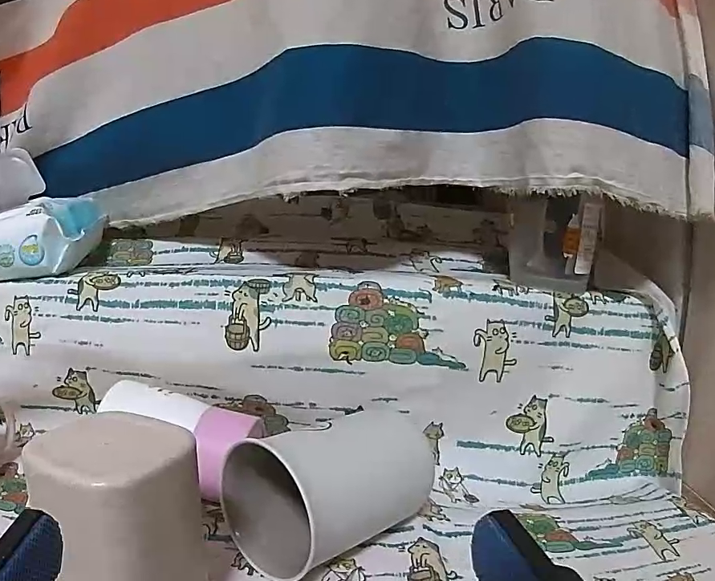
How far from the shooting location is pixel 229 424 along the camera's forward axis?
30.3 cm

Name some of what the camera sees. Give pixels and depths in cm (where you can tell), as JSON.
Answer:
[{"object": "white-and-lilac cup", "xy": [188, 424]}, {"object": "beige square cup", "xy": [119, 544], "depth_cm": 14.6}, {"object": "grey cup", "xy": [325, 488], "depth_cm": 22.5}]

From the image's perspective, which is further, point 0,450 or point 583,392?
point 583,392

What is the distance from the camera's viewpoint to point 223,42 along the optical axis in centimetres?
37.7

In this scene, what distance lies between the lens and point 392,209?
54.0 cm

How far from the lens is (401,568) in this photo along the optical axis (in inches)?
10.03

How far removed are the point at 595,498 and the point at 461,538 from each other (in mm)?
180

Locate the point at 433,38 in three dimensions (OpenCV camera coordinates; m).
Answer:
(0.073, -0.218, 0.385)

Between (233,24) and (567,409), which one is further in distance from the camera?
(567,409)

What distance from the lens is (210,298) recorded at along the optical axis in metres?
0.368

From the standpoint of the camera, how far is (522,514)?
324 mm

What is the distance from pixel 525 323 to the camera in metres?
0.392

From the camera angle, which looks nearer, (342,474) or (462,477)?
(342,474)

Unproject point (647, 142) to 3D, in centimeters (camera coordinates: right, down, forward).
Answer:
(23.1, -12.3, 32.8)

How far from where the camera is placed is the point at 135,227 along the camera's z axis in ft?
1.603

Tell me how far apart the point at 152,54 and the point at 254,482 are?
0.370 metres

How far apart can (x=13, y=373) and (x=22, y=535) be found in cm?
35.7

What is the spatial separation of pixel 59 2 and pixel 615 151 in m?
0.530
